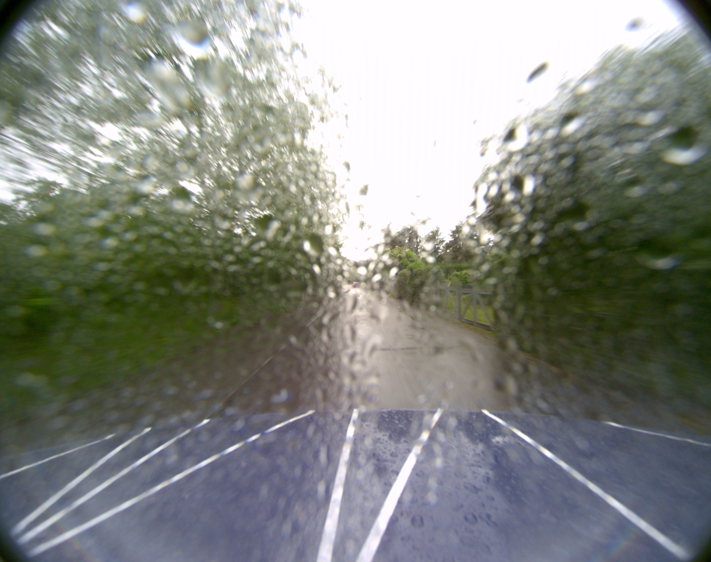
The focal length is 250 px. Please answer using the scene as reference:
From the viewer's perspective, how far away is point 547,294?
4.31 metres

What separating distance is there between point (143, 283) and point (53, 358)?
2.65 meters

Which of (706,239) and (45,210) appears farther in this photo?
(45,210)

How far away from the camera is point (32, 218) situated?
2884mm

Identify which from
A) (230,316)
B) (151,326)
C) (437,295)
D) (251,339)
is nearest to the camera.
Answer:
(151,326)

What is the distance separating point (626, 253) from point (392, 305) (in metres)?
11.9

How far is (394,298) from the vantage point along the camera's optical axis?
64.1ft

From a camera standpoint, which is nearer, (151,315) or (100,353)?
(100,353)

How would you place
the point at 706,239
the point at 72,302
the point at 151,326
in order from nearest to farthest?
the point at 706,239 → the point at 72,302 → the point at 151,326

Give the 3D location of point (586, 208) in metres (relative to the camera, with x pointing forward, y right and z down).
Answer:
(2.88, 2.64, -0.86)

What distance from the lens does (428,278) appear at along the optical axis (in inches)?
477

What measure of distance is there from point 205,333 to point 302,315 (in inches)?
220

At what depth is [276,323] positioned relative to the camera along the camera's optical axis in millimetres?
9397

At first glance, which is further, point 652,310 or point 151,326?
point 151,326

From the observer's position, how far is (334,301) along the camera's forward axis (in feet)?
63.8

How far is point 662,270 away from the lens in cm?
282

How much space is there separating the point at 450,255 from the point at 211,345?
39.2 m

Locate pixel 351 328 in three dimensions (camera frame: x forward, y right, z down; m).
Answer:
(8.99, -0.20, 1.62)

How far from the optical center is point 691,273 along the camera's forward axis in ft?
7.29

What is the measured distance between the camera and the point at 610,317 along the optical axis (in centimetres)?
338

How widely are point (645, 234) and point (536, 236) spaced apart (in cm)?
150

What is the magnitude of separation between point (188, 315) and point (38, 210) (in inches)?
143

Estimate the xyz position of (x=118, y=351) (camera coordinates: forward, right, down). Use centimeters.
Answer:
(404, -385, 110)
